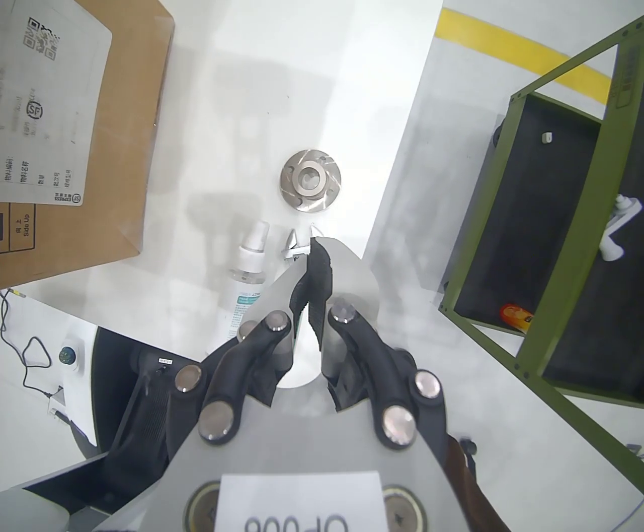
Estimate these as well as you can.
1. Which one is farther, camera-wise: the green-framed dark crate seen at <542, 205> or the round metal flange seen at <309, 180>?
The green-framed dark crate lies farther out.
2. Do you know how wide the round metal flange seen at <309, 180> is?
Somewhere near 5.6 cm.
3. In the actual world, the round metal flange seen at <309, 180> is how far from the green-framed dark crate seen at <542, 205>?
Straight line: 81.4 cm.
